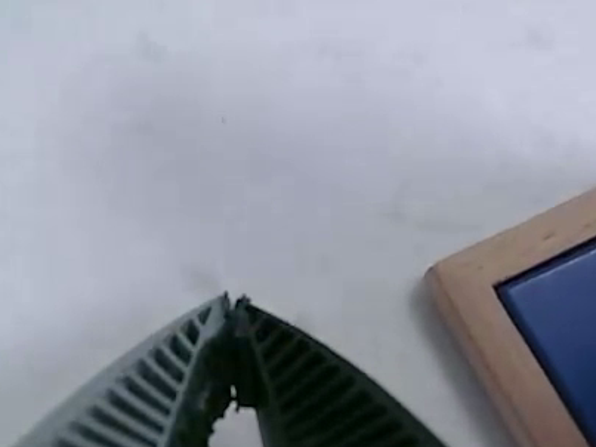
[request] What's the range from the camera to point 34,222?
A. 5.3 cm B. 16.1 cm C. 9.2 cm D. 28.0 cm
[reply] B
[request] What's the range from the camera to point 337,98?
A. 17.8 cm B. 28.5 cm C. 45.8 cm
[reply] A
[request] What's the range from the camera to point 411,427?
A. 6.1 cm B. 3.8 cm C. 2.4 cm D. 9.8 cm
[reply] D
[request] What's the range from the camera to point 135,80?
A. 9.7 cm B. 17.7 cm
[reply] B
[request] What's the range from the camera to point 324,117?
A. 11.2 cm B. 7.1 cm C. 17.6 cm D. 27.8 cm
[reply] C
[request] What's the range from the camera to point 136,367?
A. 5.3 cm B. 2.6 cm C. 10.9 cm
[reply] C
